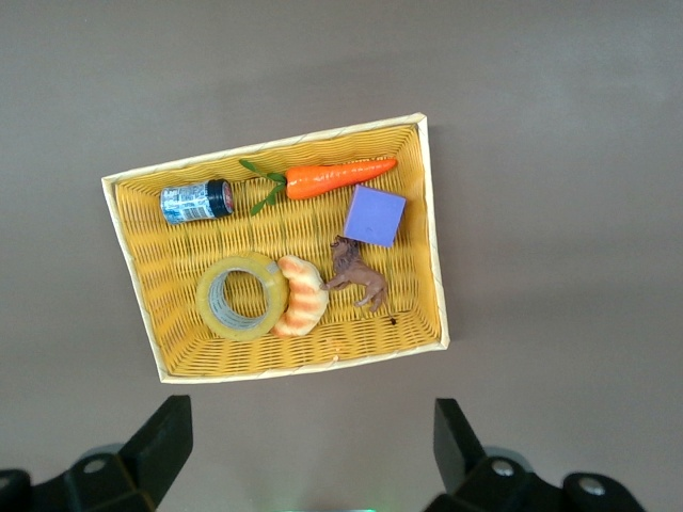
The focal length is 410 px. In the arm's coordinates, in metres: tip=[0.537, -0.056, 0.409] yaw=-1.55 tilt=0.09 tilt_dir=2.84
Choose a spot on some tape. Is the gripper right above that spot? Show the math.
Tape: pixel (224, 320)
Going straight down, the gripper lands at: (340, 245)
Error right in the image ~ -0.156 m
Error up in the image ~ -0.097 m
Image right, in the arm's axes = (cos(yaw), sin(yaw)) = (cos(-1.55), sin(-1.55)) = (0.021, -1.000)
Image up, in the arm's axes = (-sin(yaw), cos(yaw)) = (1.000, 0.021)
Move = error right * image right + error up * image up = -0.156 * (0.021, -1.000) + (-0.097) * (1.000, 0.021) = (-0.100, 0.154) m
Goal = tip + move = (0.537, -0.056) + (-0.100, 0.154) = (0.437, 0.098) m
Distance to move = sqrt((-0.100)**2 + 0.154**2) = 0.184 m
Lined up (within 0.02 m)? 0.184 >= 0.02, so no
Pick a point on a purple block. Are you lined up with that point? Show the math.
Purple block: pixel (376, 210)
Going straight down, the gripper lands at: (340, 245)
Error right in the image ~ 0.043 m
Error up in the image ~ 0.047 m
Image right, in the arm's axes = (cos(yaw), sin(yaw)) = (cos(-1.55), sin(-1.55)) = (0.021, -1.000)
Image up, in the arm's axes = (-sin(yaw), cos(yaw)) = (1.000, 0.021)
Move = error right * image right + error up * image up = 0.043 * (0.021, -1.000) + 0.047 * (1.000, 0.021) = (0.048, -0.042) m
Goal = tip + move = (0.537, -0.056) + (0.048, -0.042) = (0.585, -0.098) m
Distance to move = sqrt(0.048**2 + (-0.042)**2) = 0.064 m
Lined up (within 0.02 m)? 0.064 >= 0.02, so no
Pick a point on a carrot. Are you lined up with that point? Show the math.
Carrot: pixel (304, 181)
Going straight down, the gripper lands at: (340, 245)
Error right in the image ~ -0.043 m
Error up in the image ~ 0.082 m
Image right, in the arm's axes = (cos(yaw), sin(yaw)) = (cos(-1.55), sin(-1.55)) = (0.021, -1.000)
Image up, in the arm's axes = (-sin(yaw), cos(yaw)) = (1.000, 0.021)
Move = error right * image right + error up * image up = -0.043 * (0.021, -1.000) + 0.082 * (1.000, 0.021) = (0.081, 0.045) m
Goal = tip + move = (0.537, -0.056) + (0.081, 0.045) = (0.618, -0.011) m
Distance to move = sqrt(0.081**2 + 0.045**2) = 0.093 m
Lined up (within 0.02 m)? 0.093 >= 0.02, so no
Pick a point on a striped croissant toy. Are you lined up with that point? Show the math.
Striped croissant toy: pixel (310, 301)
Going straight down, the gripper lands at: (340, 245)
Error right in the image ~ -0.043 m
Error up in the image ~ -0.073 m
Image right, in the arm's axes = (cos(yaw), sin(yaw)) = (cos(-1.55), sin(-1.55)) = (0.021, -1.000)
Image up, in the arm's axes = (-sin(yaw), cos(yaw)) = (1.000, 0.021)
Move = error right * image right + error up * image up = -0.043 * (0.021, -1.000) + (-0.073) * (1.000, 0.021) = (-0.074, 0.041) m
Goal = tip + move = (0.537, -0.056) + (-0.074, 0.041) = (0.463, -0.015) m
Distance to move = sqrt((-0.074)**2 + 0.041**2) = 0.085 m
Lined up (within 0.02 m)? 0.085 >= 0.02, so no
